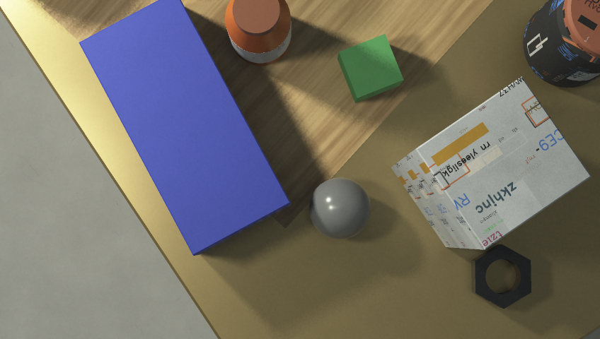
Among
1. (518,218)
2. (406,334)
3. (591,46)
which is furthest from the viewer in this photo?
(406,334)

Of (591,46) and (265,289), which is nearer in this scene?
(591,46)

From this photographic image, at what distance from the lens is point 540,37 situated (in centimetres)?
84.9

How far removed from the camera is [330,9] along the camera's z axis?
0.920 metres

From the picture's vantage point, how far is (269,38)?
2.733 ft

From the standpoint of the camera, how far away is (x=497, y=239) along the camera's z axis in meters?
0.718

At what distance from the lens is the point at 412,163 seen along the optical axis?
77.6cm

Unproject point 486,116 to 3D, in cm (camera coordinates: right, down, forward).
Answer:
(10.4, -3.0, 72.2)

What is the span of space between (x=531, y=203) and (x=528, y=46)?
20.6 centimetres

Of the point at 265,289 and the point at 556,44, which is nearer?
the point at 556,44

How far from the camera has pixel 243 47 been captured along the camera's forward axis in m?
0.844

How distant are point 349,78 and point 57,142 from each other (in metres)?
0.831

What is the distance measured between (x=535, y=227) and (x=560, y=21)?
7.02 inches

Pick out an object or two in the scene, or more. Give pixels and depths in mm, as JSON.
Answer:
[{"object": "ball", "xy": [339, 208], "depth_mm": 869}, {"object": "cube", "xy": [370, 68], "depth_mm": 883}]

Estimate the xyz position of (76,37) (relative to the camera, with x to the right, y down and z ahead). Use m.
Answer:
(-0.159, -0.094, 0.919)

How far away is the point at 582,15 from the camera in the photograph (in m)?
0.774

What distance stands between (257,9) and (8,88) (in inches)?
35.49

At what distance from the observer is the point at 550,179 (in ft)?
2.362
